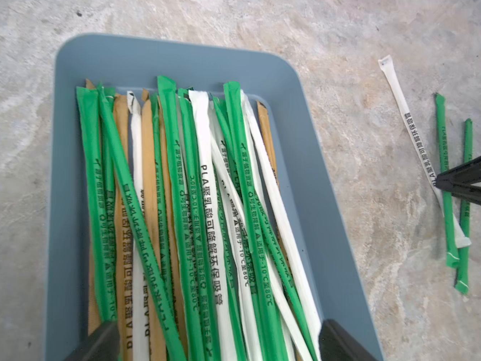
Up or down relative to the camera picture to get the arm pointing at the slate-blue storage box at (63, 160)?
up
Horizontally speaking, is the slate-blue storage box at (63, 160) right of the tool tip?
No.
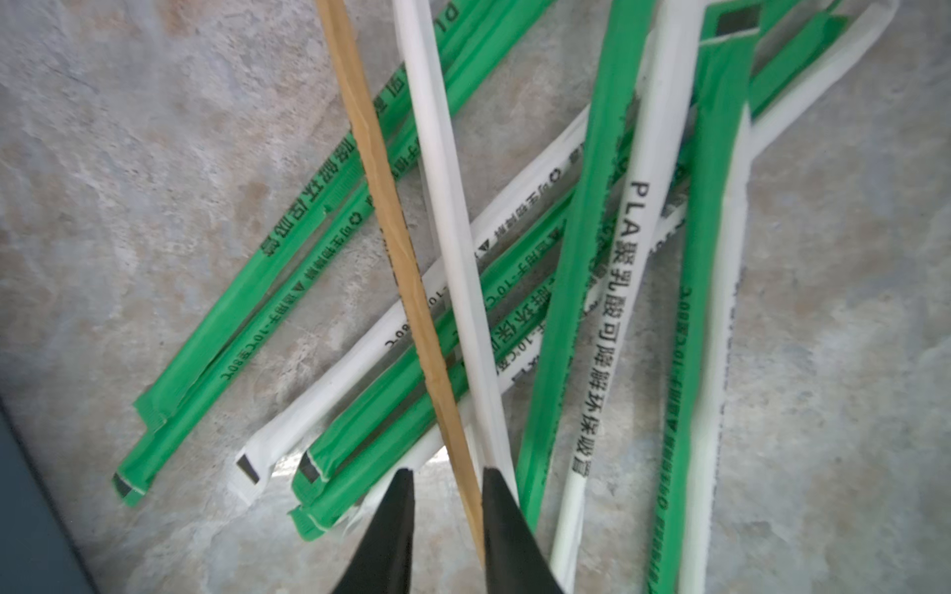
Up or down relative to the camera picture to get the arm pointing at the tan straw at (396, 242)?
up
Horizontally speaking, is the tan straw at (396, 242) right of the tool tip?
No.
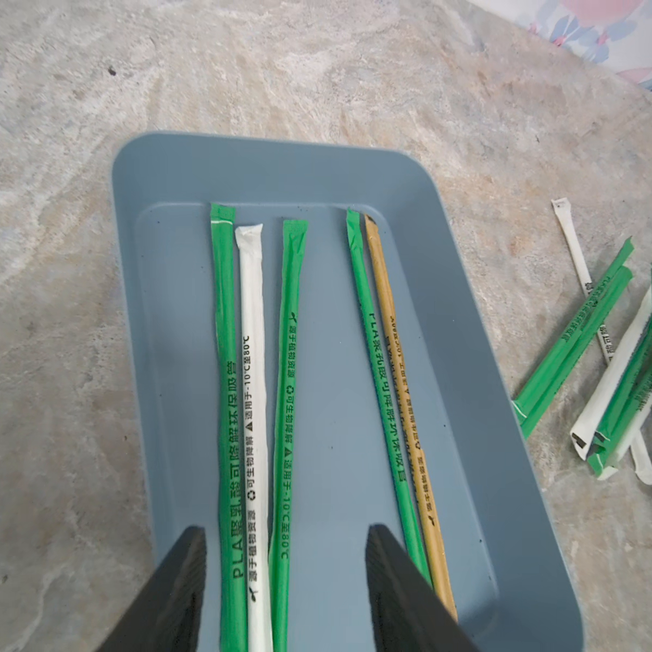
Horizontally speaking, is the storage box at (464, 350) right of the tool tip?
Yes.
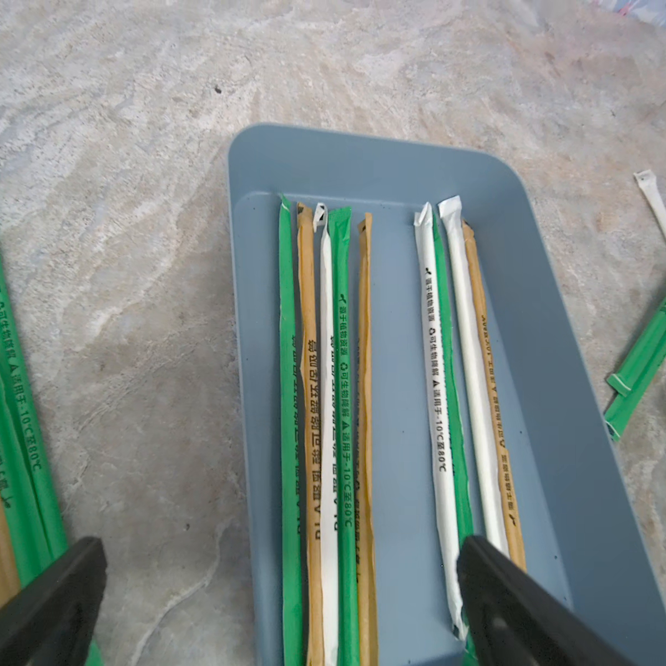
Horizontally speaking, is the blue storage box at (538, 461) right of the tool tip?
Yes.
